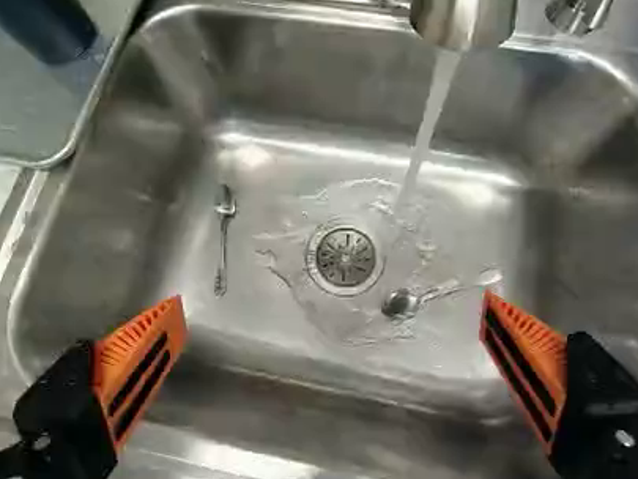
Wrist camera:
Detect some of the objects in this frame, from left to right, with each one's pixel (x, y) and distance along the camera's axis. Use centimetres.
- metal spoon: [226, 202], 55.8 cm
- metal sink strainer: [344, 260], 54.9 cm
- metal spoon: [400, 303], 51.4 cm

